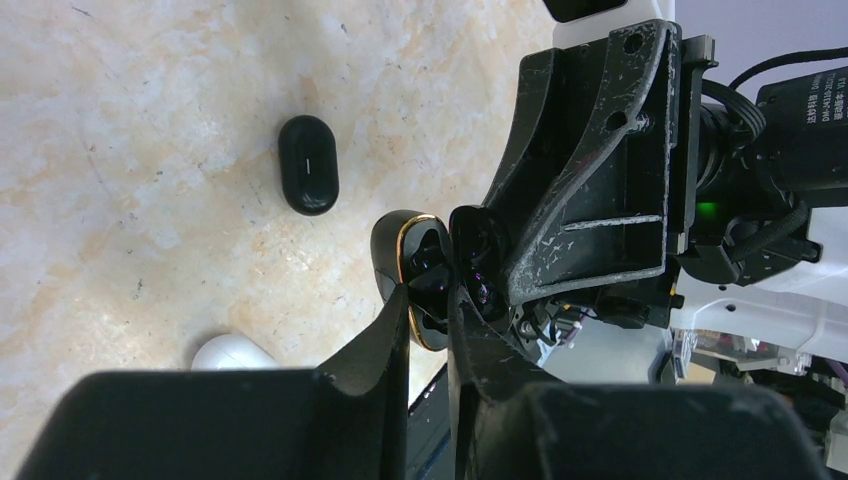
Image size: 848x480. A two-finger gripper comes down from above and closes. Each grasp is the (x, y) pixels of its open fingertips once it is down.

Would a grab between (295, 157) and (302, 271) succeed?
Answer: No

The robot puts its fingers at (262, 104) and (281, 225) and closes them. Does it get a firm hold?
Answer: No

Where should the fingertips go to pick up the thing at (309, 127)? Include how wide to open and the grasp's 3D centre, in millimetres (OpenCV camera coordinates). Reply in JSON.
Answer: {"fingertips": [[263, 168], [340, 166]], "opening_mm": 58, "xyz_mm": [-88, -51, 300]}

